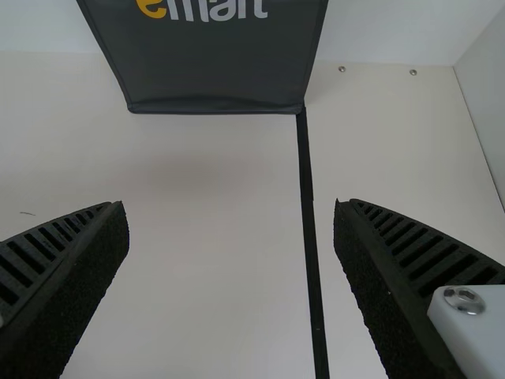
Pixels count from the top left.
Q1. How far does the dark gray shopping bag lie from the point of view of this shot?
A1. ~0.414 m

